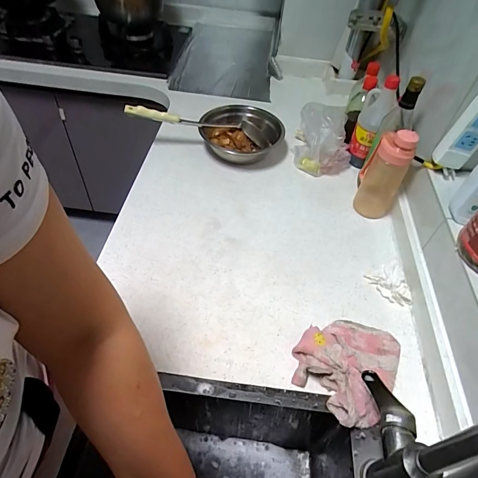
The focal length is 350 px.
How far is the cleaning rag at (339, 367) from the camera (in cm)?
53.9
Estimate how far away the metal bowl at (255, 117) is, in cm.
89.6
